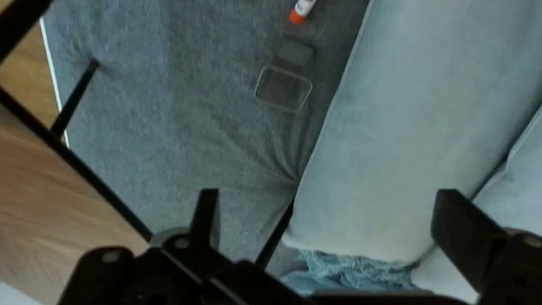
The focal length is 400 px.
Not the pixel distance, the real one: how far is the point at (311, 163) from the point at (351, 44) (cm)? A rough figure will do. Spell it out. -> Twenty-five centimetres.
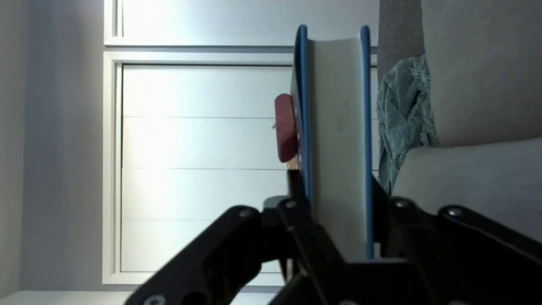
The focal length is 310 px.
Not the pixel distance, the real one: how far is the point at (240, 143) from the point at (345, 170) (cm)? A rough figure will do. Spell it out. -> Two hundred eighteen centimetres.
